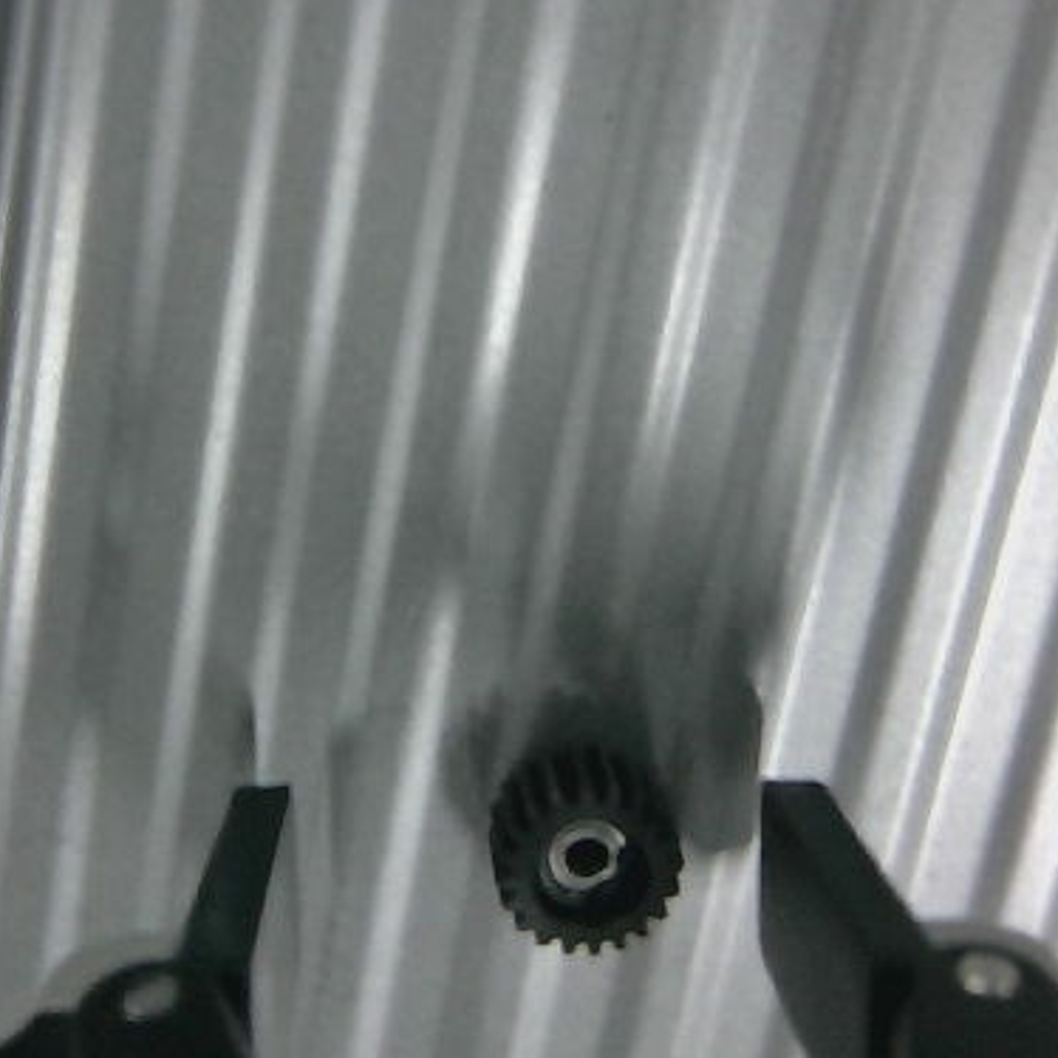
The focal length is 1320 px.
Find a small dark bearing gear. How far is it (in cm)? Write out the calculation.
Pixel: (586, 861)
Endpoints: (560, 752), (608, 944)
Size in pixels = √((608 - 560)² + (944 - 752)²) = 198 px
True size ≈ 2.2 cm
Depth = focal length × true size / size in pixels = 1320 × 2.2 / 198 = 14.7 cm
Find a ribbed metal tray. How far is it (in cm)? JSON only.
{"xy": [482, 222], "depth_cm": 14.8}
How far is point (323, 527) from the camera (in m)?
0.15
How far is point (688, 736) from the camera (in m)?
0.16
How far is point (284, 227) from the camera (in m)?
0.15
